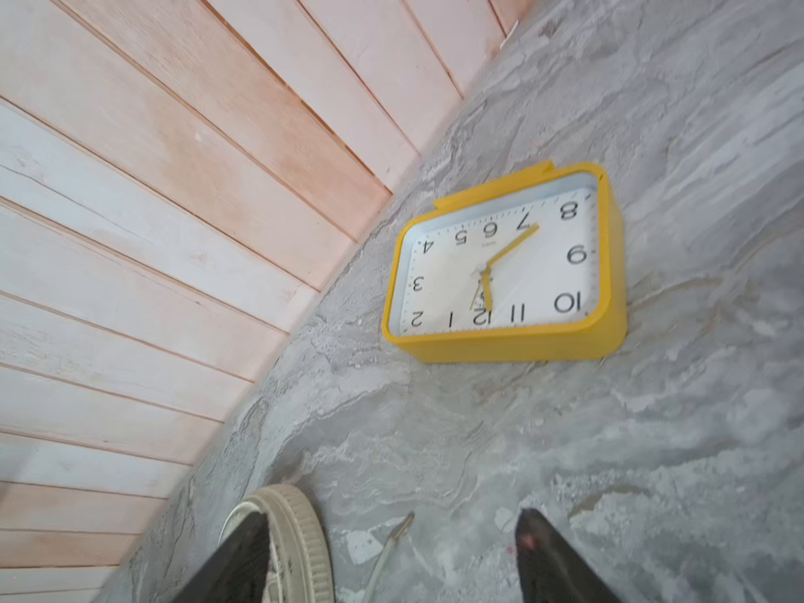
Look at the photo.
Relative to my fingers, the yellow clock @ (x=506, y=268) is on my right.
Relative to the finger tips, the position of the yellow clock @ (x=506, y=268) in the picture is higher.
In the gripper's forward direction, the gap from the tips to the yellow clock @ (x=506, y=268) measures 153 millimetres.
